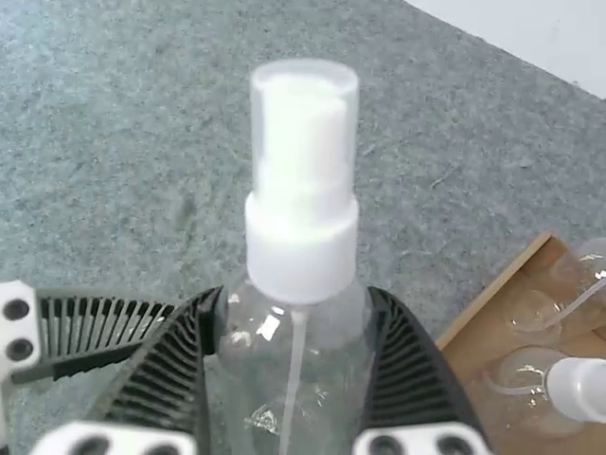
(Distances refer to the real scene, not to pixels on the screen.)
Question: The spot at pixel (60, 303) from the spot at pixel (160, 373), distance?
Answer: 0.066 m.

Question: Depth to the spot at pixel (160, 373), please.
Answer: 0.093 m.

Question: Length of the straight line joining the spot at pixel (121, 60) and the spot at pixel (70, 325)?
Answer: 0.368 m.

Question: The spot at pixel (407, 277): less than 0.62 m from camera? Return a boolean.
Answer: True

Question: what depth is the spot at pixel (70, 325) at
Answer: 0.137 m.

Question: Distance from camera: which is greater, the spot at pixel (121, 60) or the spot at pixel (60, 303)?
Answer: The spot at pixel (121, 60).

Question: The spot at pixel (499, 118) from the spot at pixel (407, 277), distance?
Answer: 0.197 m.

